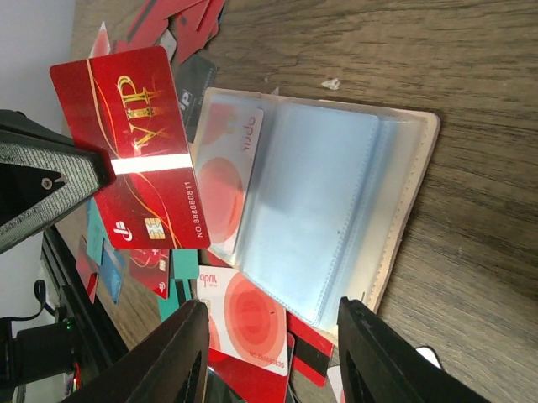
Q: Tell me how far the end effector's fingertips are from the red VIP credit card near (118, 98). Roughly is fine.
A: 10 centimetres in a straight line.
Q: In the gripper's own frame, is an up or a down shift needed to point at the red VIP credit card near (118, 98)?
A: Shift up.
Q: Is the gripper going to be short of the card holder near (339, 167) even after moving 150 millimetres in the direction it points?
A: no
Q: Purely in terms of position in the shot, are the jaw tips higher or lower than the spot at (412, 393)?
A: In the shot, the jaw tips appear higher than the spot at (412, 393).
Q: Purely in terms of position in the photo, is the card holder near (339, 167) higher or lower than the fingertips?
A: In the photo, the card holder near (339, 167) appears higher than the fingertips.
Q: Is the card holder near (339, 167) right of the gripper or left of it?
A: That's right.
